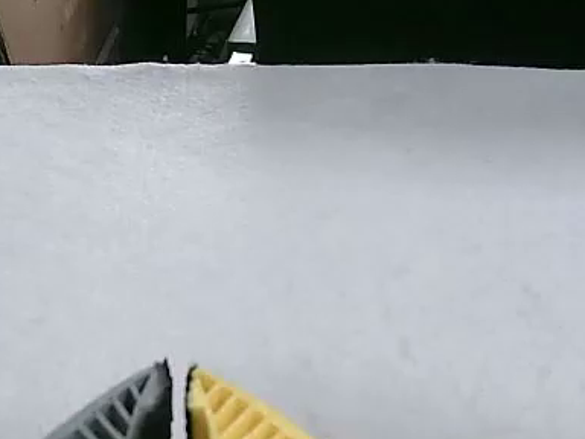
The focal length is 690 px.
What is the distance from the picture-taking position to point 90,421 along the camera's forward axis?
0.354 ft

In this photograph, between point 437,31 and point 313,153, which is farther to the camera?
point 437,31

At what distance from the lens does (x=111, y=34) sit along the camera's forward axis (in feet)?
3.405

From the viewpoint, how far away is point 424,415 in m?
0.237

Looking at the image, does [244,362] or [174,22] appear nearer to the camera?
[244,362]

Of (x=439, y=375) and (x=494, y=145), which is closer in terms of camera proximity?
(x=439, y=375)

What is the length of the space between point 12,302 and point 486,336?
0.612 feet

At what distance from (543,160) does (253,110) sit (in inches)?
5.62

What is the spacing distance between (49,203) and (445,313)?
0.182m

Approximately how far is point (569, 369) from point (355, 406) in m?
0.077

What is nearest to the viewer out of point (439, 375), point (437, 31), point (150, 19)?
point (439, 375)

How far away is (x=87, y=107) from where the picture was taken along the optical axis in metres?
0.364

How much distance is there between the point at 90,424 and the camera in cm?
10.7

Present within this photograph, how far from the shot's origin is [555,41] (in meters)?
0.512

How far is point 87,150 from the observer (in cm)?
34.1

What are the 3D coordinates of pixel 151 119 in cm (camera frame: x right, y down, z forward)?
(-7.4, -5.2, 36.0)

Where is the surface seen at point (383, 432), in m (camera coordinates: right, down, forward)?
(0.031, 0.072, 0.232)

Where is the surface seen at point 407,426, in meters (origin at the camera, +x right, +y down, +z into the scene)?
(0.039, 0.070, 0.234)

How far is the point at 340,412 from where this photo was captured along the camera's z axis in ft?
0.779

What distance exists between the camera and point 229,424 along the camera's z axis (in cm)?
11.4

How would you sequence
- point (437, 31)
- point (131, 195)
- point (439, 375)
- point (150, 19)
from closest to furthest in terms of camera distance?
point (439, 375), point (131, 195), point (437, 31), point (150, 19)

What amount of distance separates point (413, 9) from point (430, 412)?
0.339 meters

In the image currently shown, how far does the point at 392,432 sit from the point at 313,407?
0.091 ft
